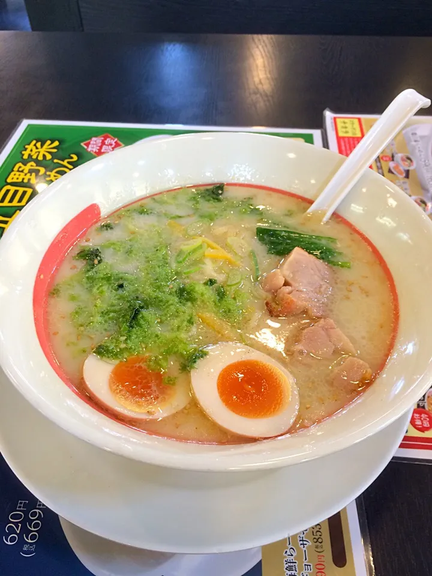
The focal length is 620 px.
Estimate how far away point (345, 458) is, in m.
0.274
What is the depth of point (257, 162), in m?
0.393
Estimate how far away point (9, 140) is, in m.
0.501
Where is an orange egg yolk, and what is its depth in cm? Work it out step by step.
Pixel: (252, 389)
Opposite edges: (217, 380), (287, 396)
Apparent span = √((287 - 217)² + (396 - 380)²) = 72 px
Actual span ≈ 3.3 cm
Distance = focal length · actual span / apparent span = 620 · 3.3 / 72 = 28.4 cm
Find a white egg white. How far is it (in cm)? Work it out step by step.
Pixel: (222, 411)
Opposite edges: (199, 361), (288, 428)
Apparent span = √((288 - 199)² + (428 - 361)²) = 111 px
Actual span ≈ 5.1 cm
Distance = focal length · actual span / apparent span = 620 · 5.1 / 111 = 28.5 cm
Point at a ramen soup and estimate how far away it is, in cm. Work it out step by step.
Pixel: (221, 314)
Opposite edges: (46, 316), (394, 314)
Apparent span = √((394 - 46)² + (316 - 314)²) = 348 px
Actual span ≈ 18.1 cm
Distance = focal length · actual span / apparent span = 620 · 18.1 / 348 = 32.2 cm
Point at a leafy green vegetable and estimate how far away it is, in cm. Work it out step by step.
Pixel: (302, 240)
Opposite edges: (256, 233), (350, 263)
Apparent span = √((350 - 256)² + (263 - 233)²) = 99 px
Actual span ≈ 5.8 cm
Distance = focal length · actual span / apparent span = 620 · 5.8 / 99 = 36.3 cm
